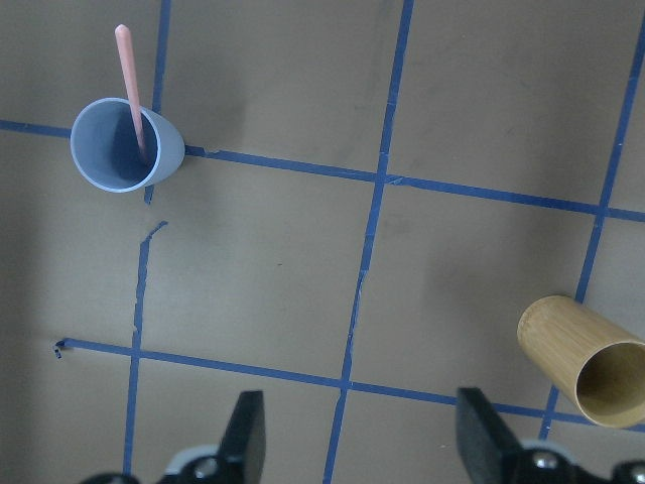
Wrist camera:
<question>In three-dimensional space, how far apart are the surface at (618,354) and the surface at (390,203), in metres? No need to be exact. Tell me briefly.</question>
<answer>The distance from the surface at (618,354) to the surface at (390,203) is 0.27 m.</answer>
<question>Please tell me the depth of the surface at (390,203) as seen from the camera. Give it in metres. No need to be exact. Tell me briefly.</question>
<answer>The estimated depth of the surface at (390,203) from the camera is 0.50 m.</answer>
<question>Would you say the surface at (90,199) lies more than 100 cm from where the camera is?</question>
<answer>no</answer>
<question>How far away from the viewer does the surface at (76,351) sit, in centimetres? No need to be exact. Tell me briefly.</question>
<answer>The z-distance from the camera to the surface at (76,351) is 55 cm.</answer>
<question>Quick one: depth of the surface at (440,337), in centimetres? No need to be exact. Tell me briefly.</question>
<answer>Relative to the camera, the surface at (440,337) sits at a depth of 53 cm.</answer>
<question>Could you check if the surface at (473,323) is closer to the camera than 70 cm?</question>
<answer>yes</answer>
